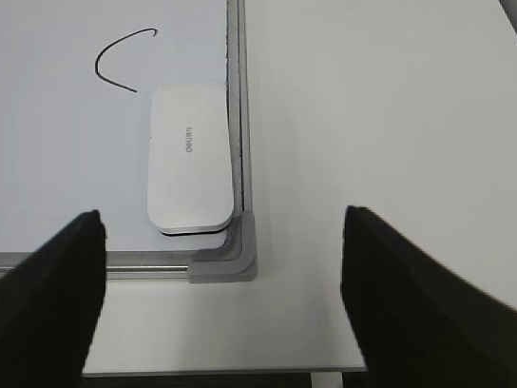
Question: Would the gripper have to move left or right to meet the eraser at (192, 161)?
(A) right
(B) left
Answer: (B)

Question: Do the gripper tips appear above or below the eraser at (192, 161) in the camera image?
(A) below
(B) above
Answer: (A)

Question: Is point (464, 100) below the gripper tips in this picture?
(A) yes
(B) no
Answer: (B)

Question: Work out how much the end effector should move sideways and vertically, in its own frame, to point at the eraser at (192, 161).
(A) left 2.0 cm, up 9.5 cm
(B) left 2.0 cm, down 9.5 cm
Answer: (B)

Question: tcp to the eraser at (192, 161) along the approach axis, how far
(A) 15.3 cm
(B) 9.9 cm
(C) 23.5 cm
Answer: (C)

